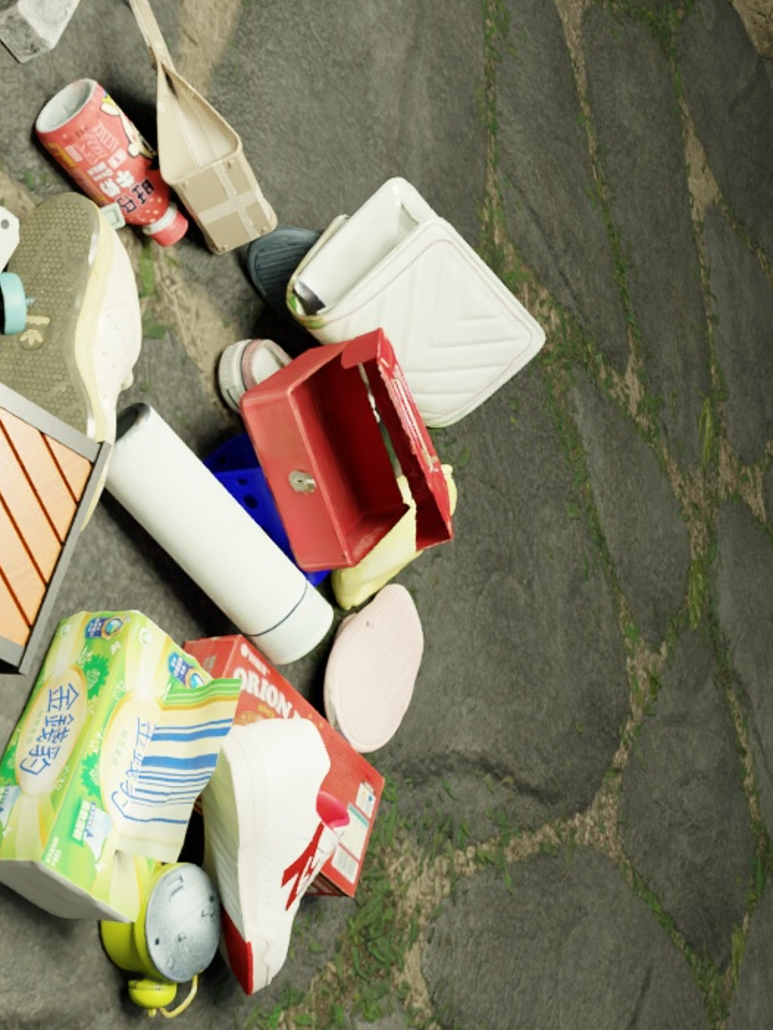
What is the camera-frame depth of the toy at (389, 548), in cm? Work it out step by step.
Opposite edges: (445, 464), (340, 607)
True size parallel to the image plane ≈ 16.4 cm
Size in pixels = √((445 − 340)² + (607 − 464)²) = 177 px
Focal length ≈ 1350 px
Depth = focal length × true size / size in pixels = 1350 × 16.4 / 177 = 125.1 cm
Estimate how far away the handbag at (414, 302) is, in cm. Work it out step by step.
Opposite edges: (328, 227), (494, 393)
True size parallel to the image plane ≈ 19.8 cm
Size in pixels = √((494 − 328)² + (393 − 227)²) = 235 px
Depth = focal length × true size / size in pixels = 1350 × 19.8 / 235 = 113.7 cm
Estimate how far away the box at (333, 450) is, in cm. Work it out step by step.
Opposite edges: (342, 342), (421, 549)
True size parallel to the image plane ≈ 17.3 cm
Size in pixels = √((421 − 342)² + (549 − 342)²) = 222 px
Depth = focal length × true size / size in pixels = 1350 × 17.3 / 222 = 105.2 cm
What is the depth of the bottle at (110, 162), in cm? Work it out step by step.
Opposite edges: (54, 95), (180, 239)
True size parallel to the image plane ≈ 14.6 cm
Size in pixels = √((180 − 54)² + (239 − 95)²) = 191 px
Depth = focal length × true size / size in pixels = 1350 × 14.6 / 191 = 103.2 cm
